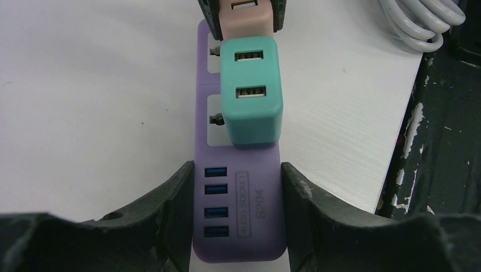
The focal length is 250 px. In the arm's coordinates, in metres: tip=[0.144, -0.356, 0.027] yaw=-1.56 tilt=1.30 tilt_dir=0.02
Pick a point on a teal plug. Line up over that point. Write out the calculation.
Teal plug: pixel (249, 90)
Where the gripper would land: (241, 167)
Gap right in the picture ≈ 0.008 m
Gap up in the picture ≈ 0.015 m
Picture right, in the arm's axes = (cos(yaw), sin(yaw)) = (cos(-1.56), sin(-1.56)) = (0.011, -1.000)
Picture up, in the arm's axes = (-sin(yaw), cos(yaw)) = (1.000, 0.011)
Move = gap right * picture right + gap up * picture up = 0.008 * (0.011, -1.000) + 0.015 * (1.000, 0.011) = (0.015, -0.008) m
Target = tip + move = (0.144, -0.356) + (0.015, -0.008) = (0.159, -0.364) m
Length of the move = sqrt(0.015^2 + (-0.008)^2) = 0.017 m
Lined up before moving (within 0.02 m)? 0.017 < 0.02, so yes
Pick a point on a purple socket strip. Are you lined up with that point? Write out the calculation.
Purple socket strip: pixel (238, 215)
Where the gripper would land: (241, 167)
Gap right in the picture ≈ 0.000 m
Gap up in the picture ≈ -0.030 m
Picture right, in the arm's axes = (cos(yaw), sin(yaw)) = (cos(-1.56), sin(-1.56)) = (0.011, -1.000)
Picture up, in the arm's axes = (-sin(yaw), cos(yaw)) = (1.000, 0.011)
Move = gap right * picture right + gap up * picture up = 0.000 * (0.011, -1.000) + (-0.030) * (1.000, 0.011) = (-0.030, 0.000) m
Target = tip + move = (0.144, -0.356) + (-0.030, 0.000) = (0.114, -0.356) m
Length of the move = sqrt((-0.030)^2 + 0.000^2) = 0.030 m
Lined up (within 0.02 m)? 0.030 >= 0.02, so no
